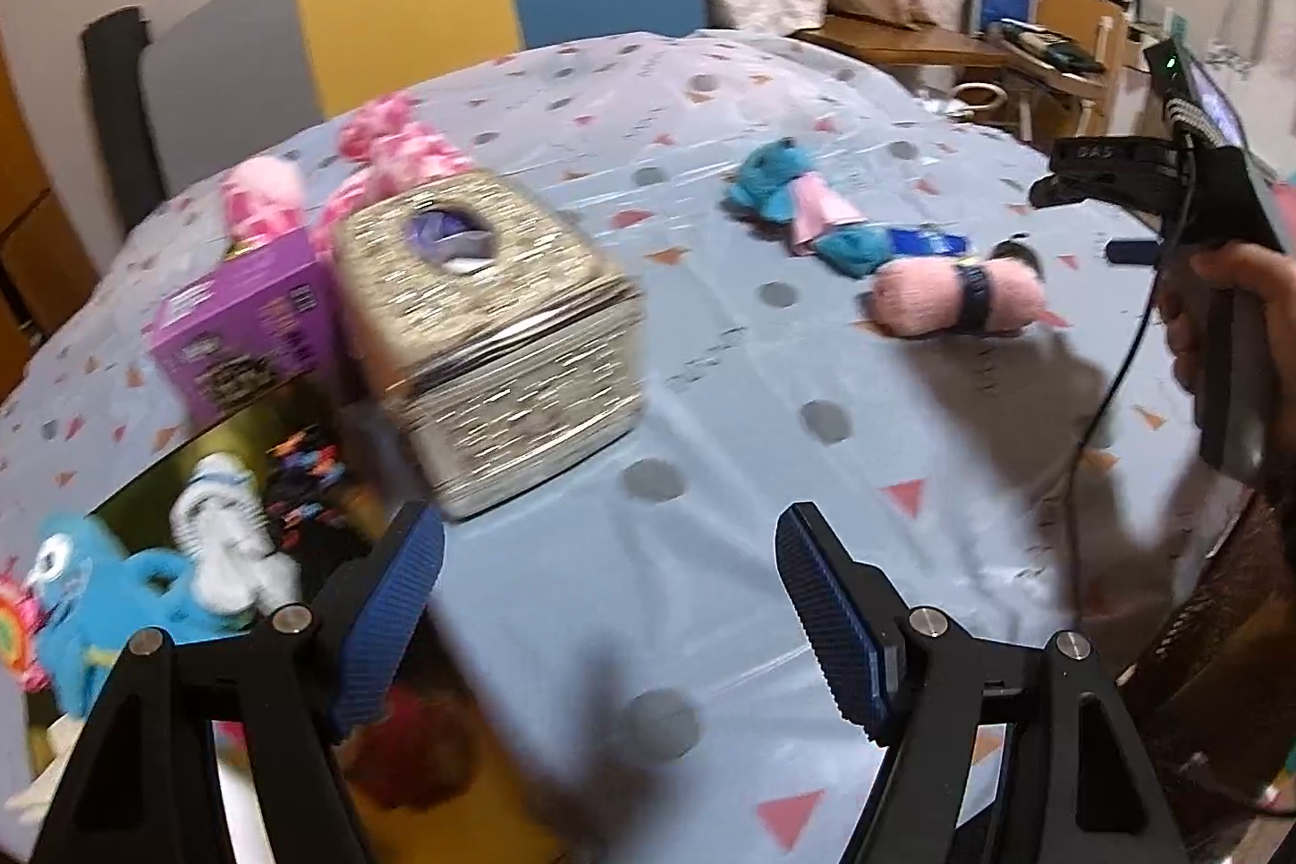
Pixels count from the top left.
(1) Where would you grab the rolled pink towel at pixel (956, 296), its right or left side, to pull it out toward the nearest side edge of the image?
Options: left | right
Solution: right
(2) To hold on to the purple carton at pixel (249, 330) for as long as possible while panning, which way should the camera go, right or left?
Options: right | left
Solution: left
